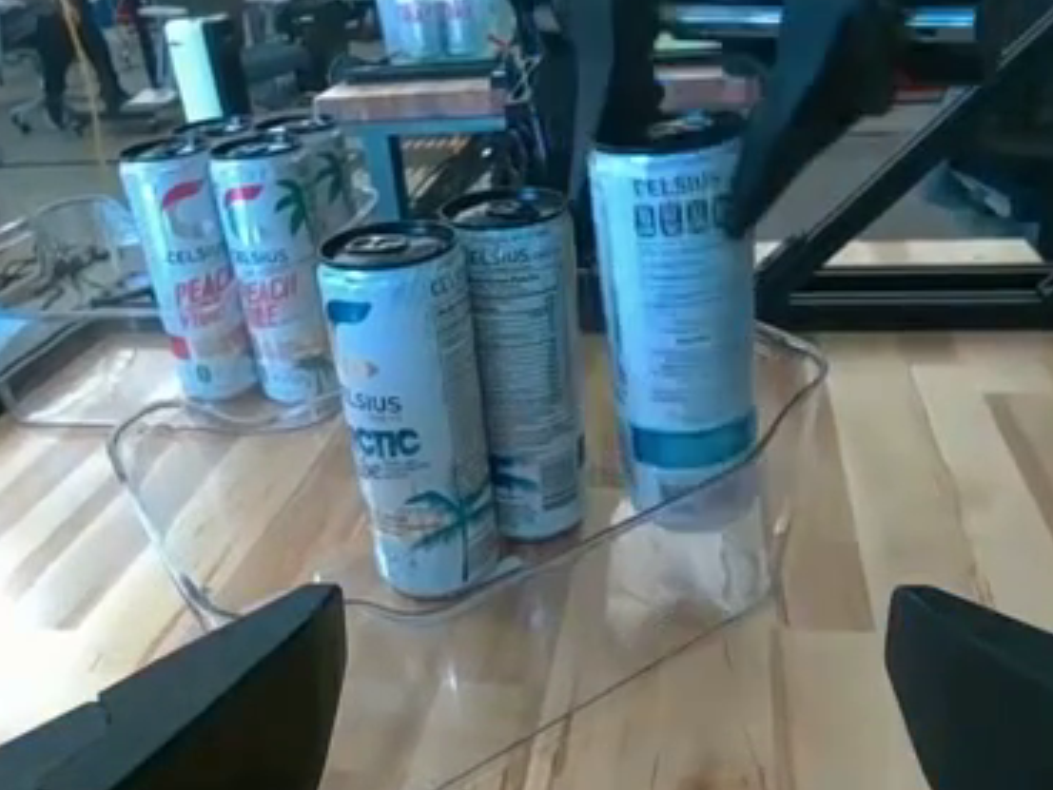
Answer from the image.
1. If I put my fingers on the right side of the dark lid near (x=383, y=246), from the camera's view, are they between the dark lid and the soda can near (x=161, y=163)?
no
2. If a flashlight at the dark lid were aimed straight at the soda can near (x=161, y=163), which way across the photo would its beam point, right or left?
left
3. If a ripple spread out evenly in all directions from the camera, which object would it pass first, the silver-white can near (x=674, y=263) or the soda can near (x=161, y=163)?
the silver-white can
